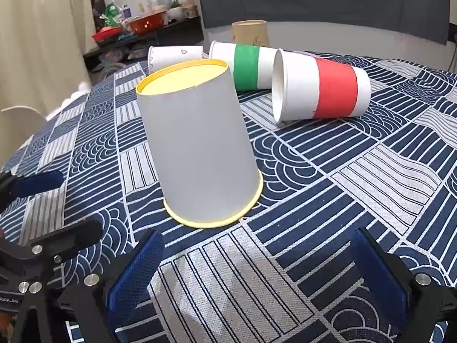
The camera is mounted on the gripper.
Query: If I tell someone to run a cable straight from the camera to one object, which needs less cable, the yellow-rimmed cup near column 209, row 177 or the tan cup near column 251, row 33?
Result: the yellow-rimmed cup
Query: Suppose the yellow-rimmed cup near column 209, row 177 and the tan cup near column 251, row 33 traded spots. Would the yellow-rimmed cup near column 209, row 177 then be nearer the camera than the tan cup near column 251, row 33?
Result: no
